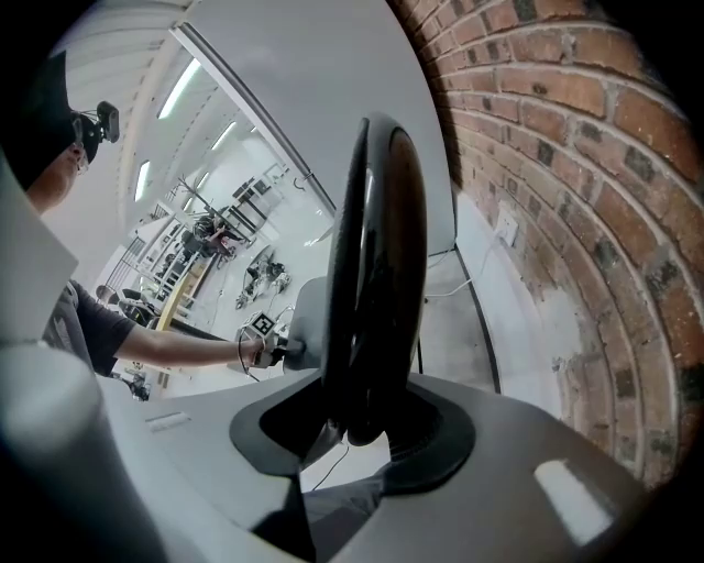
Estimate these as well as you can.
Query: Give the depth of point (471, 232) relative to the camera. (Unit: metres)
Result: 0.592 m
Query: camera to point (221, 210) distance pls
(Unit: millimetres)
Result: 2492 mm
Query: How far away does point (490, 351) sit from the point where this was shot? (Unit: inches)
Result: 21.7 in
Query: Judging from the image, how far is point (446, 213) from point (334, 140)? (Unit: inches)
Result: 21.8 in
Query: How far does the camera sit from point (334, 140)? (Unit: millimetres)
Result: 443 mm
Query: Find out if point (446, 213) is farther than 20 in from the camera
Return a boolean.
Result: True
